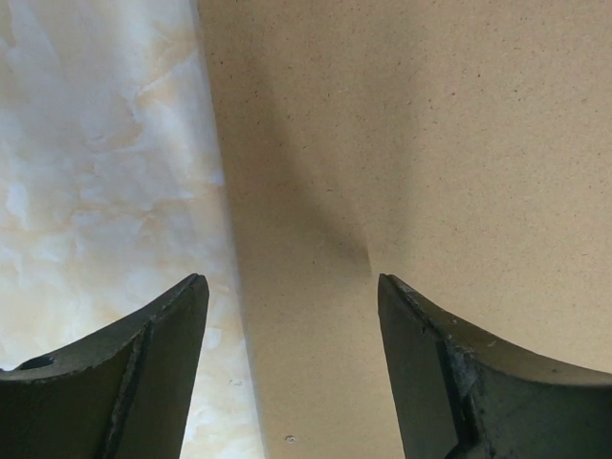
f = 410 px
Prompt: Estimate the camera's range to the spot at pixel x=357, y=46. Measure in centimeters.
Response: About 12.5 centimeters.

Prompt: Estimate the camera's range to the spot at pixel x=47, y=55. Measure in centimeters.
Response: About 12.2 centimeters.

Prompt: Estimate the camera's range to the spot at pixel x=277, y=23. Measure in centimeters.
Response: About 12.1 centimeters.

